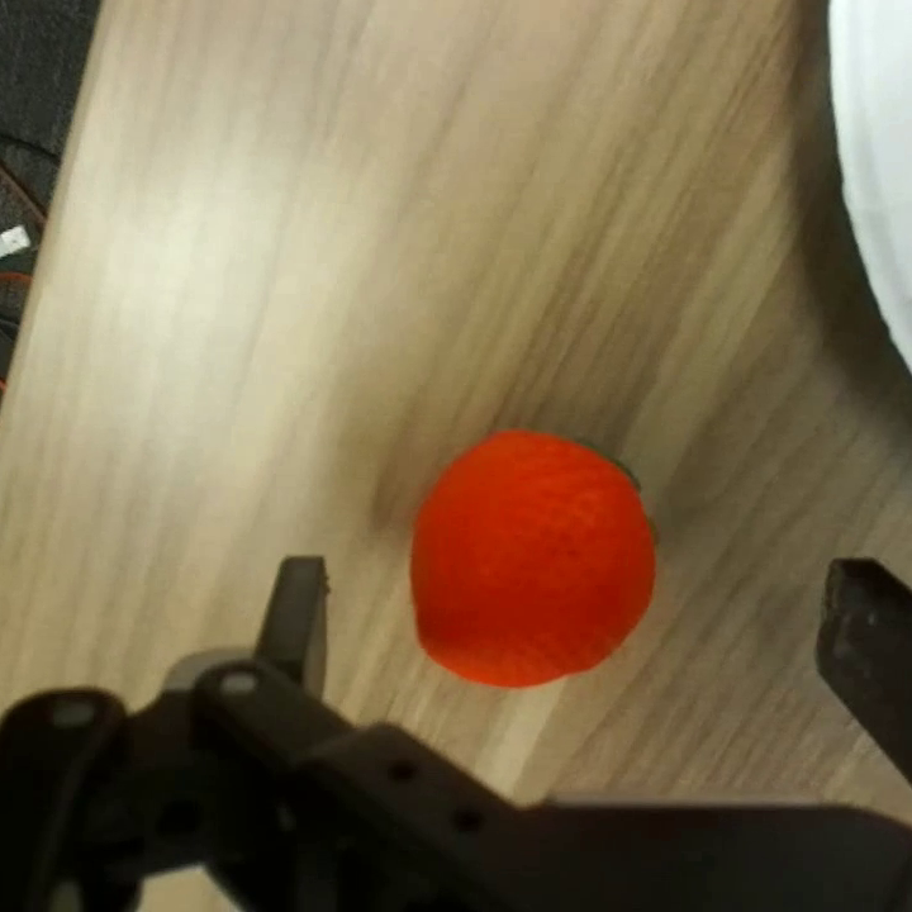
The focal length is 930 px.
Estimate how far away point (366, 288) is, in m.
0.17
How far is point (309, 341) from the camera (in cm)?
17.9
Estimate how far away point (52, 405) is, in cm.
18.6
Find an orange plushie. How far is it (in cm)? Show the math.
Location: (535, 549)
Endpoints: (532, 432), (532, 684)
Span in pixels = 684 - 432 = 252 px
True span: about 4.3 cm
Depth = focal length * true span / span in pixels = 930 * 4.3 / 252 = 15.9 cm
